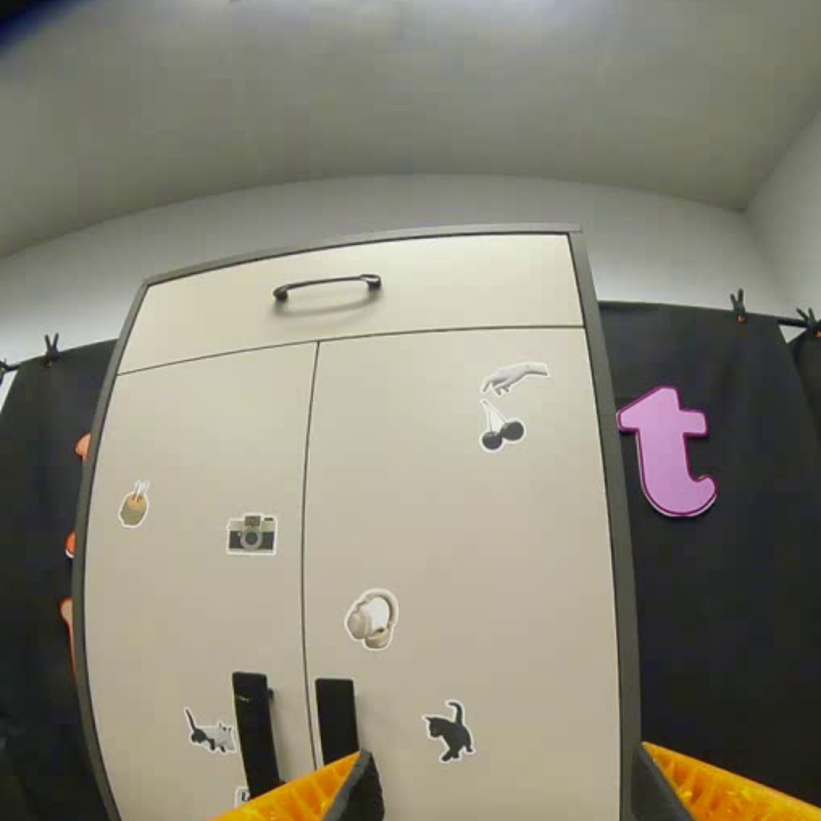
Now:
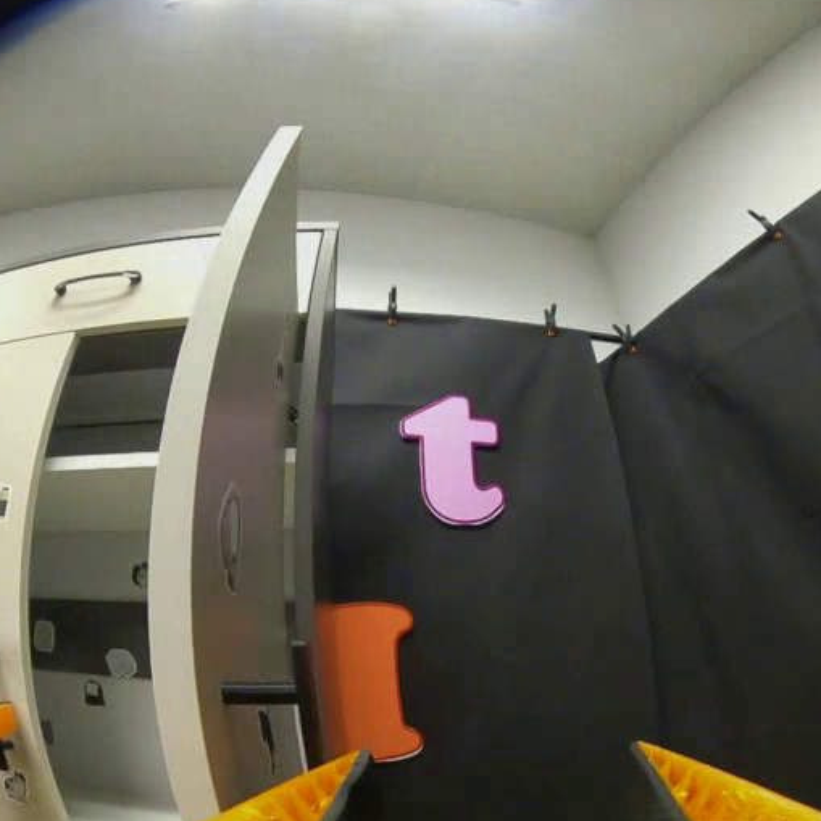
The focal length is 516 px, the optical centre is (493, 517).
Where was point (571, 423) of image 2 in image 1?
[772, 412]
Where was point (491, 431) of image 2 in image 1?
[700, 422]
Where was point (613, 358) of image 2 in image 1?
[799, 343]
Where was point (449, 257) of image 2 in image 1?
[607, 236]
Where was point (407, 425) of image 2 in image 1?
[623, 417]
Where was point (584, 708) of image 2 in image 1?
[787, 695]
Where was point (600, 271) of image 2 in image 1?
[758, 248]
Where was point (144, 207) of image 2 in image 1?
[277, 200]
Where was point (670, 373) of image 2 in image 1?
out of view
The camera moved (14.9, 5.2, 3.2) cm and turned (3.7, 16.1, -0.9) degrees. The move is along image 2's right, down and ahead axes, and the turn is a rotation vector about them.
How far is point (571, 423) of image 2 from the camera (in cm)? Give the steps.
In image 1: (772, 412)
Lens distortion: too large to triangulate
Depth by eye ≈ 115.6 cm
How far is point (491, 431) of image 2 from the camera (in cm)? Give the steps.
In image 1: (700, 422)
Lens distortion: too large to triangulate
Depth by eye ≈ 108.7 cm
